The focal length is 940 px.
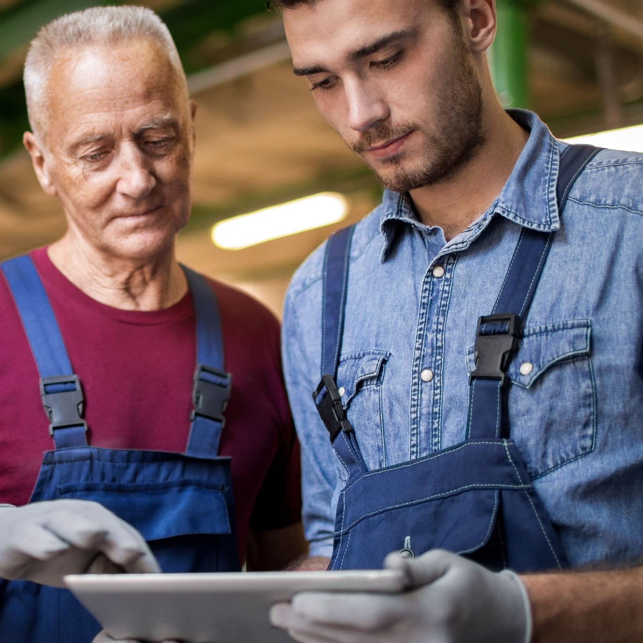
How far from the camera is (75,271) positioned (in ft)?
6.33

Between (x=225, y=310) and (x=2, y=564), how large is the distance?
0.84 meters

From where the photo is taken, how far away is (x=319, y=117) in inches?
303

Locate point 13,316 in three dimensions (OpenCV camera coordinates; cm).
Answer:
(-60, -1, 182)

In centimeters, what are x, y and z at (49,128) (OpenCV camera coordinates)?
(-55, -39, 191)

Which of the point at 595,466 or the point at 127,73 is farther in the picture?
the point at 127,73

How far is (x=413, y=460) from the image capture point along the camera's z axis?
1.37 m

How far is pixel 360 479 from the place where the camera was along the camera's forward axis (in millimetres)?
1445

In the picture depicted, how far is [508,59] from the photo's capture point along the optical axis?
139 inches

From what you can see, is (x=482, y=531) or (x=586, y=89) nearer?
(x=482, y=531)

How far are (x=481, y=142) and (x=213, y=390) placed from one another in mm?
724

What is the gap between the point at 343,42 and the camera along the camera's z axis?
1433 millimetres

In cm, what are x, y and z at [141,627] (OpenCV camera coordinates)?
(-24, 40, 123)

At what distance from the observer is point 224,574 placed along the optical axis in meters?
1.02

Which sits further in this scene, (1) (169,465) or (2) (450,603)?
(1) (169,465)

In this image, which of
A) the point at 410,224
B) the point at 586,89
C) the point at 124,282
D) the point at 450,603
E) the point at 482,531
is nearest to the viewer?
the point at 450,603

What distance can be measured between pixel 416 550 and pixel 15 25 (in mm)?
4887

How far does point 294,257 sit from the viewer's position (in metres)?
11.5

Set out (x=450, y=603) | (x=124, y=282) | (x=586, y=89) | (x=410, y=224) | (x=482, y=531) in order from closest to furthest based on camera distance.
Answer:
(x=450, y=603) < (x=482, y=531) < (x=410, y=224) < (x=124, y=282) < (x=586, y=89)

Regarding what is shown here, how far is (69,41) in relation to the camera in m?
1.91

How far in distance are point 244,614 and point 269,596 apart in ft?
0.26

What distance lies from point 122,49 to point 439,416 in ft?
3.30

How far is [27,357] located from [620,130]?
4450mm
